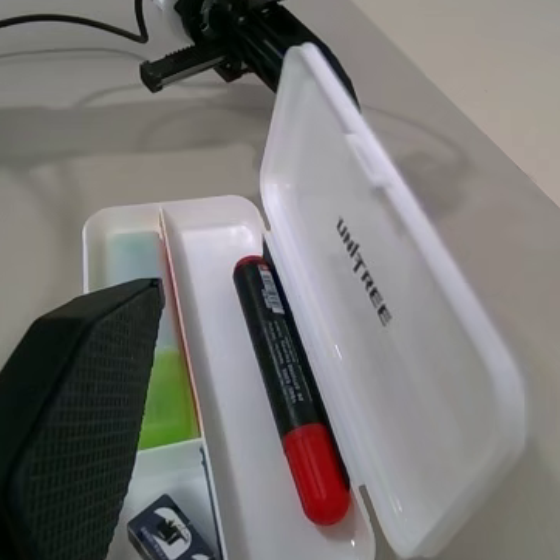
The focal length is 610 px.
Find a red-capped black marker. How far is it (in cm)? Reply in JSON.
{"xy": [317, 474], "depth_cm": 21.0}
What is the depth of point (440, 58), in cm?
49.7
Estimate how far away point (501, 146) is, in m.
0.403
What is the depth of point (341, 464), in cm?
21.8
